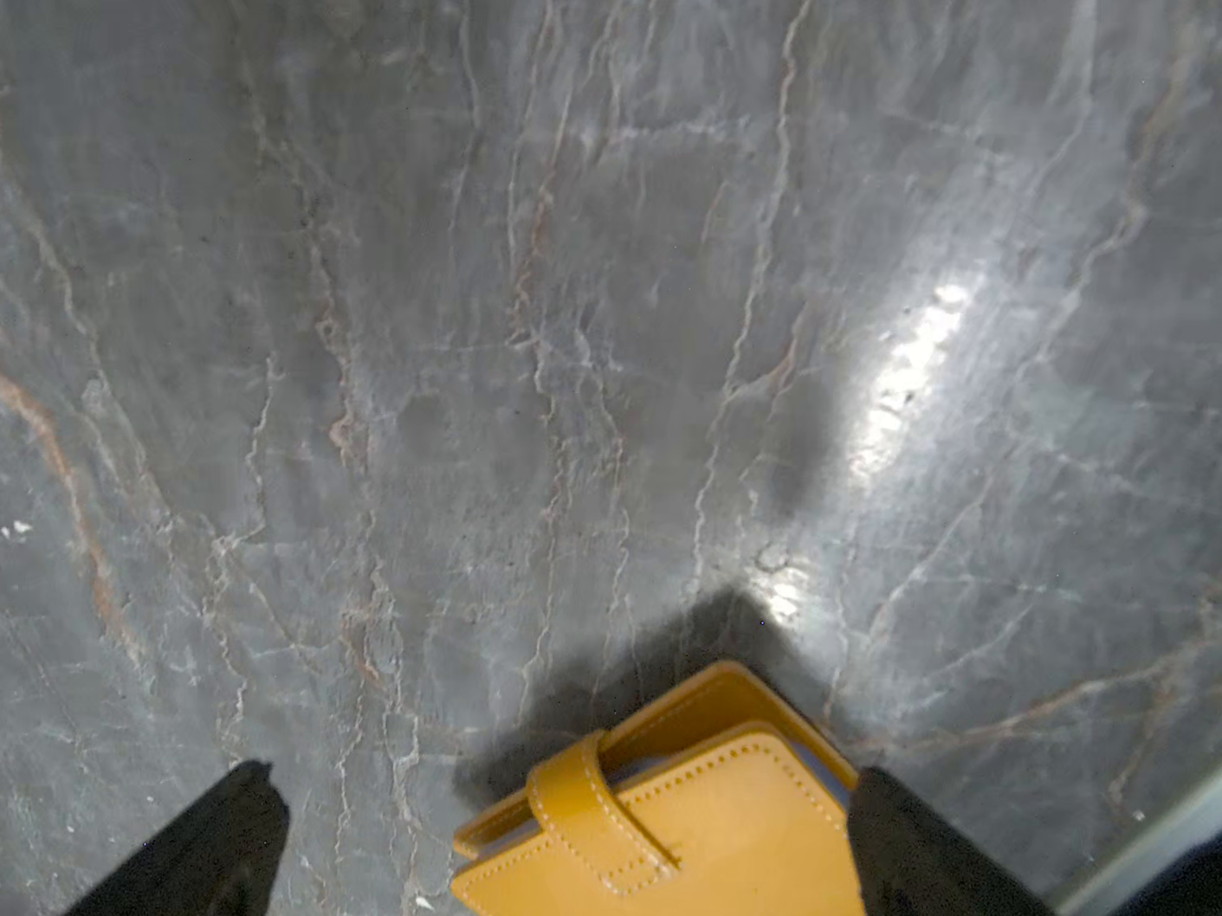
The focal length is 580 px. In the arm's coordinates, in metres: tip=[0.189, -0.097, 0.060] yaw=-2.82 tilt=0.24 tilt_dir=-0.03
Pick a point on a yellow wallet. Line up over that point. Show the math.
Yellow wallet: pixel (665, 861)
Going straight down, the gripper lands at: (610, 592)
Error right in the picture ~ 0.019 m
Error up in the picture ~ -0.052 m
Picture right, in the arm's axes = (cos(yaw), sin(yaw)) = (cos(-2.82), sin(-2.82)) = (-0.949, -0.316)
Picture up, in the arm's axes = (-sin(yaw), cos(yaw)) = (0.316, -0.949)
Move = error right * picture right + error up * picture up = 0.019 * (-0.949, -0.316) + (-0.052) * (0.316, -0.949) = (-0.034, 0.043) m
Target = tip + move = (0.189, -0.097) + (-0.034, 0.043) = (0.155, -0.054) m
Length of the move = sqrt((-0.034)**2 + 0.043**2) = 0.055 m
Lined up already (within 0.02 m)? 0.055 >= 0.02, so no
